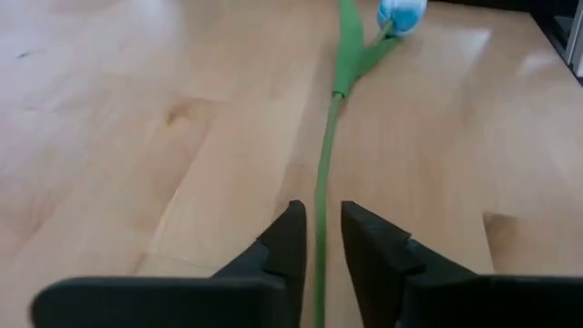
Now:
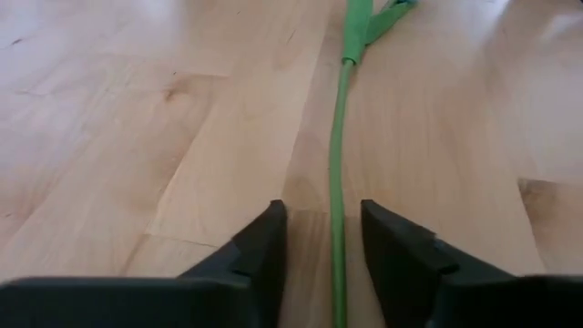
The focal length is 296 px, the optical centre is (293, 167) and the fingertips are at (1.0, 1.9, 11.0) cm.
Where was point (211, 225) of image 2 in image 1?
[207, 246]
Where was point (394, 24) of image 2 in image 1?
[383, 58]
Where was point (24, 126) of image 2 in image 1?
[31, 142]
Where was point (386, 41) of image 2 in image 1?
[376, 73]
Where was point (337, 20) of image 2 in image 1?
[330, 51]
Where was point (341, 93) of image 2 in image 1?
[330, 124]
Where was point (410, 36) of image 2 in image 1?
[398, 70]
